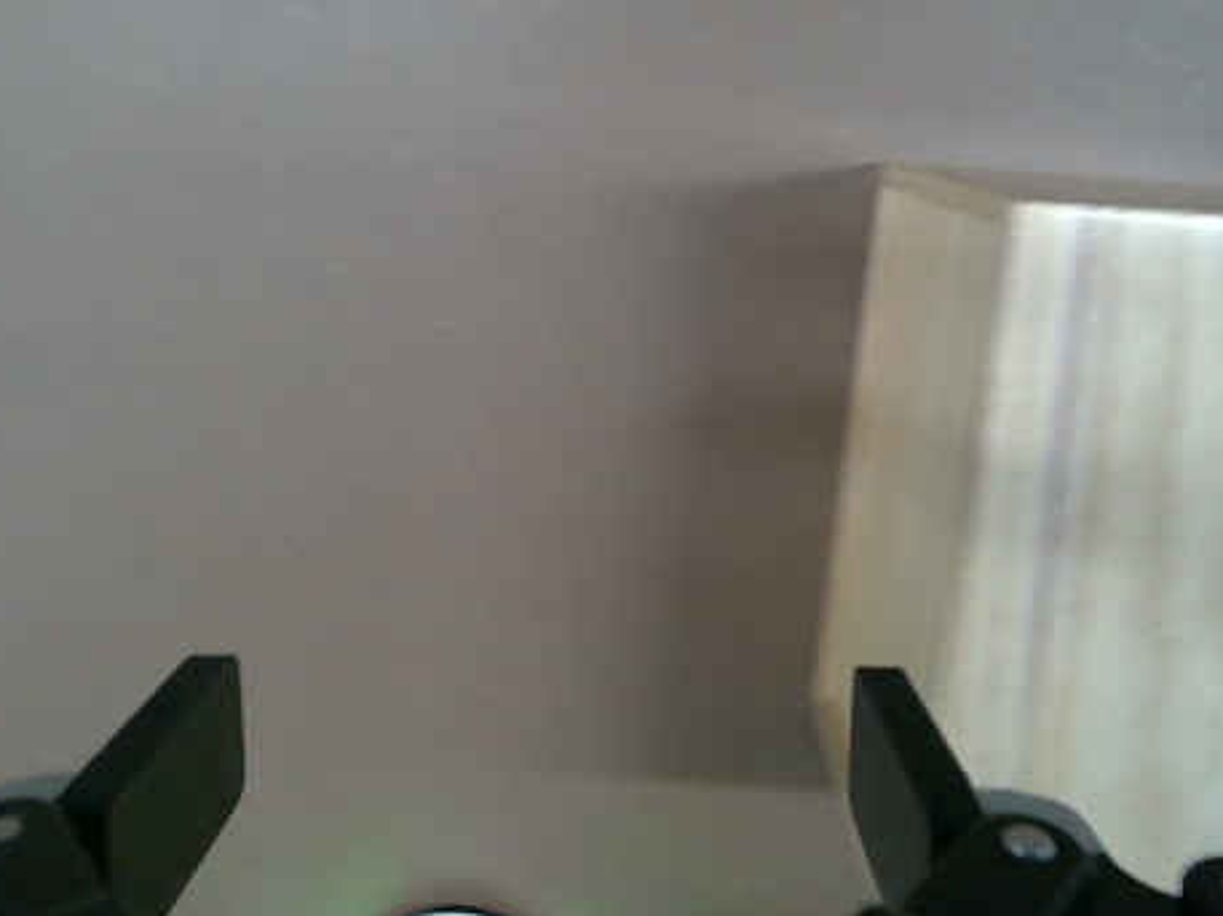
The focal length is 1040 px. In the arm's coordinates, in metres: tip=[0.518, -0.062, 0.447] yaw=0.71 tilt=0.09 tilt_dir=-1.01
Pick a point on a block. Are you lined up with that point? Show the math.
Block: pixel (1149, 507)
Where the gripper would land: (606, 299)
Offset right in the picture: about 0.218 m
Offset up in the picture: about -0.054 m
Picture right, in the arm's axes = (cos(yaw), sin(yaw)) = (cos(0.71), sin(0.71)) = (0.758, 0.652)
Picture up, in the arm's axes = (-sin(yaw), cos(yaw)) = (-0.652, 0.758)
Move = offset right * picture right + offset up * picture up = 0.218 * (0.758, 0.652) + (-0.054) * (-0.652, 0.758) = (0.200, 0.101) m
New position = tip + move = (0.518, -0.062) + (0.200, 0.101) = (0.718, 0.039) m
Distance to move = sqrt(0.200^2 + 0.101^2) = 0.224 m
Lined up (within 0.02 m)? 0.224 >= 0.02, so no
